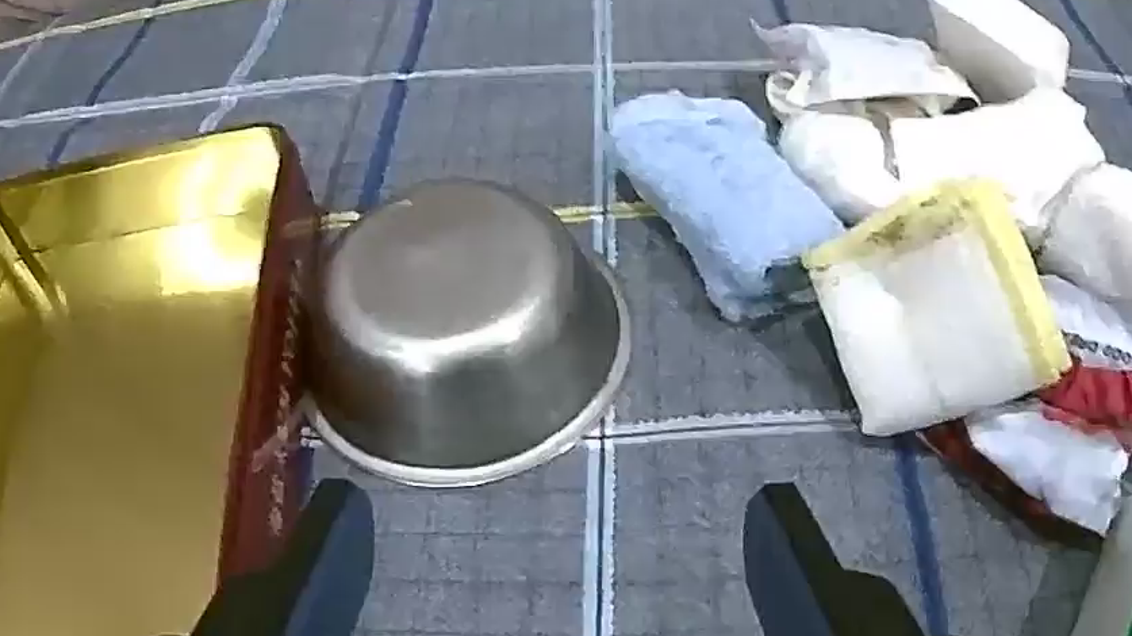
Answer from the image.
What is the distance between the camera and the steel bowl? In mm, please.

~264 millimeters

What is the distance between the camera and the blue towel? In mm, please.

~322 millimeters

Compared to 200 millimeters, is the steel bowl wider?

no

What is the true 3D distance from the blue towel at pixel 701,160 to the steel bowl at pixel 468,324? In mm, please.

~119 millimeters

